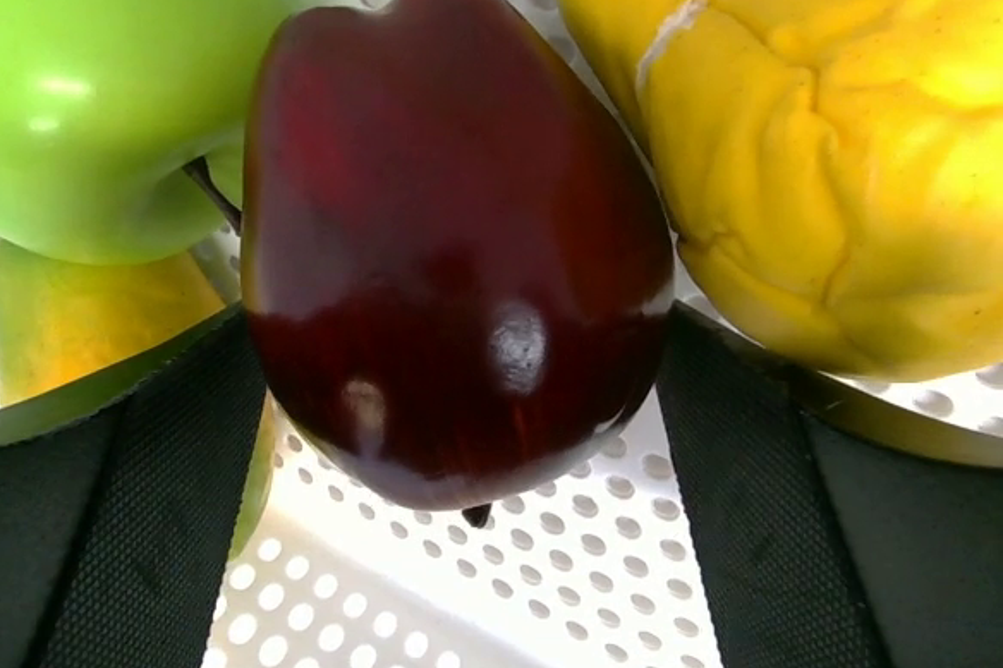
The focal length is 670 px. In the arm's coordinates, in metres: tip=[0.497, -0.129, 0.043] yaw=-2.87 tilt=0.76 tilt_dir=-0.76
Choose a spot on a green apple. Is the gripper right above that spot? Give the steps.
Green apple: pixel (60, 38)
Going straight down, the gripper lands at: (455, 340)
Gap right in the picture ≈ -0.046 m
Gap up in the picture ≈ 0.063 m
Picture right, in the arm's axes = (cos(yaw), sin(yaw)) = (cos(-2.87), sin(-2.87)) = (-0.963, -0.268)
Picture up, in the arm's axes = (-sin(yaw), cos(yaw)) = (0.268, -0.963)
Move = gap right × picture right + gap up × picture up = -0.046 × (-0.963, -0.268) + 0.063 × (0.268, -0.963) = (0.061, -0.048) m
Goal = tip + move = (0.497, -0.129) + (0.061, -0.048) = (0.558, -0.177) m
Length of the move = √(0.061² + (-0.048)²) = 0.078 m
Lined up (within 0.02 m)? 0.078 ≥ 0.02, so no
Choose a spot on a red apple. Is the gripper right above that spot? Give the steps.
Red apple: pixel (454, 176)
Going straight down, the gripper lands at: (455, 340)
Gap right in the picture ≈ 0.021 m
Gap up in the picture ≈ 0.042 m
Picture right, in the arm's axes = (cos(yaw), sin(yaw)) = (cos(-2.87), sin(-2.87)) = (-0.963, -0.268)
Picture up, in the arm's axes = (-sin(yaw), cos(yaw)) = (0.268, -0.963)
Move = gap right × picture right + gap up × picture up = 0.021 × (-0.963, -0.268) + 0.042 × (0.268, -0.963) = (-0.009, -0.046) m
Goal = tip + move = (0.497, -0.129) + (-0.009, -0.046) = (0.488, -0.175) m
Length of the move = √((-0.009)² + (-0.046)²) = 0.047 m
Lined up (within 0.02 m)? 0.047 ≥ 0.02, so no
